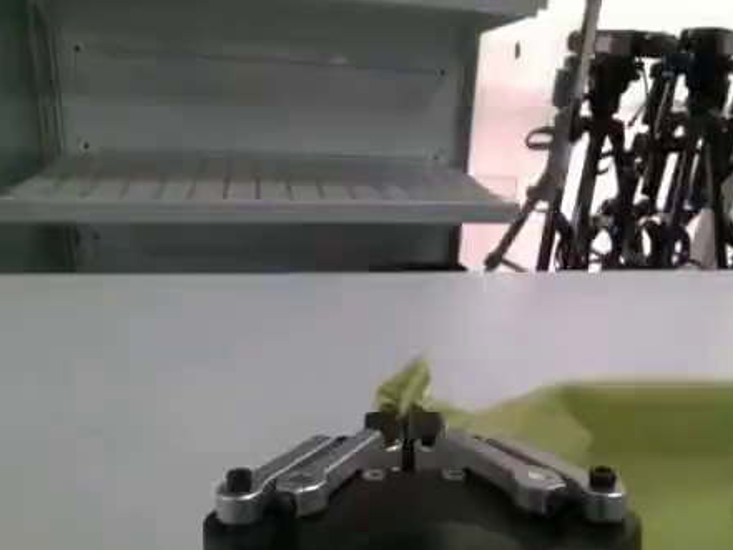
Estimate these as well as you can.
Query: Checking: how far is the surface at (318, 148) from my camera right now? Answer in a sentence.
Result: The surface at (318, 148) lies at roughly 128.5 cm from the camera.
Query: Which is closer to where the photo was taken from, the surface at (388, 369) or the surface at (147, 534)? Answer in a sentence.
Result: Depth-wise, of the surface at (388, 369) and the surface at (147, 534), the nearer is the surface at (147, 534).
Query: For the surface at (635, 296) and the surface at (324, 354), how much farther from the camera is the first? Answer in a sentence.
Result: From the camera, the surface at (635, 296) is more distant than the surface at (324, 354) by 13.1 cm.
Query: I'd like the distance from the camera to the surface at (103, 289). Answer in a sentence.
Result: The surface at (103, 289) lies at roughly 44.6 cm from the camera.
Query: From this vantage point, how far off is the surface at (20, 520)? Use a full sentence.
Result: The distance between the camera and the surface at (20, 520) comes out to 23.1 cm.
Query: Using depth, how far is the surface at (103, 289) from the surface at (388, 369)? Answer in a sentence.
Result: A straight line from the surface at (103, 289) to the surface at (388, 369) would be 24.8 cm long.
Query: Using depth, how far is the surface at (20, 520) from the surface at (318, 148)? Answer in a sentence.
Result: The surface at (20, 520) and the surface at (318, 148) sit about 112.7 cm from each other.
